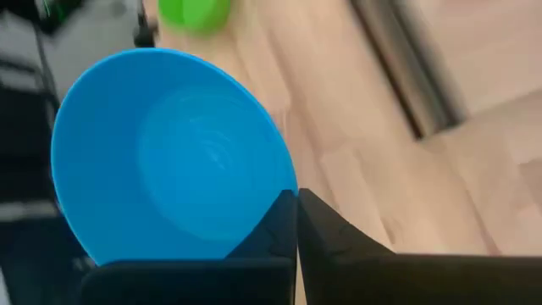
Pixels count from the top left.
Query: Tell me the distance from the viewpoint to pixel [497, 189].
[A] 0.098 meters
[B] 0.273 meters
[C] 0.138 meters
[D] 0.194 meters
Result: [B] 0.273 meters
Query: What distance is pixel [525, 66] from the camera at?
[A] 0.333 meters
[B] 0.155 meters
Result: [B] 0.155 meters
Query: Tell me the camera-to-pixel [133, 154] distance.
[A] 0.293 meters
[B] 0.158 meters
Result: [B] 0.158 meters
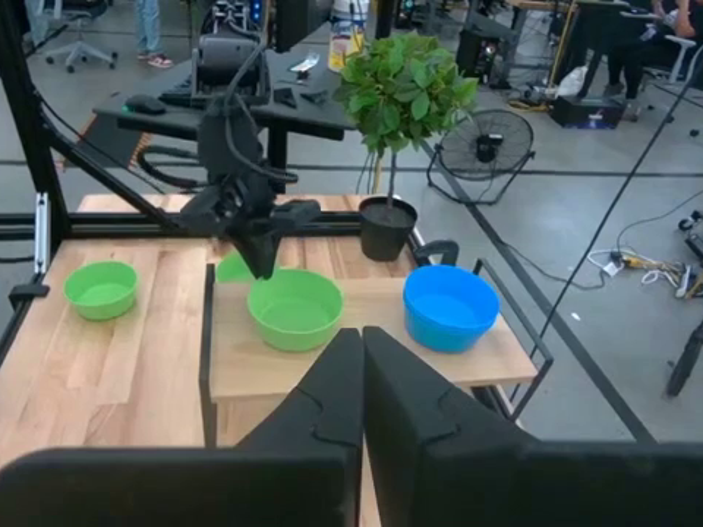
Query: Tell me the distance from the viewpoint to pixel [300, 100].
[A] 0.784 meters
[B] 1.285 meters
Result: [B] 1.285 meters
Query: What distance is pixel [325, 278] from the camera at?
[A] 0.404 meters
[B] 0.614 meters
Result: [B] 0.614 meters
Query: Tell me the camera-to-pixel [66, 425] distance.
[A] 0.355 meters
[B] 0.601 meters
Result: [B] 0.601 meters
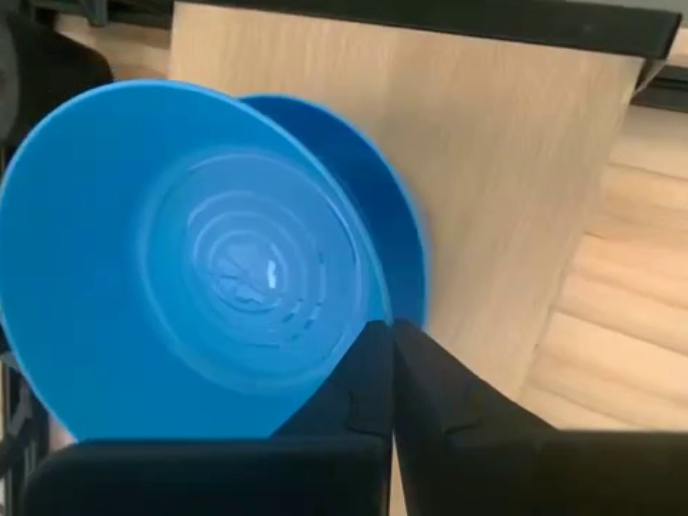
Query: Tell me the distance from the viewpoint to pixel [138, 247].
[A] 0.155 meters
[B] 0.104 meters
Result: [A] 0.155 meters
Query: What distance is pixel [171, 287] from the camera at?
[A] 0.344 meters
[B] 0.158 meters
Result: [B] 0.158 meters
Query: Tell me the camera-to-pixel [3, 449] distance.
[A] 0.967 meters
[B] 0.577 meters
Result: [B] 0.577 meters
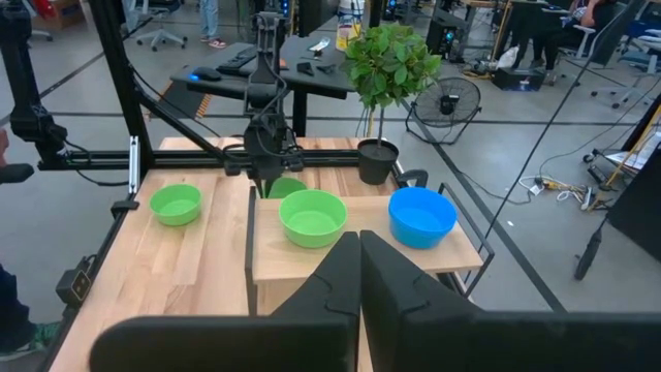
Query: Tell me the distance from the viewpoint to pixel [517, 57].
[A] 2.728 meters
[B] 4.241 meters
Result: [B] 4.241 meters
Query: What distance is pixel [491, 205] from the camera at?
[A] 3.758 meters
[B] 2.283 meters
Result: [B] 2.283 meters
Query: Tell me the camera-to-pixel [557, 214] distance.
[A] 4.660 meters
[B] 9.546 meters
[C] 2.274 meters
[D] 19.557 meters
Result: [C] 2.274 meters
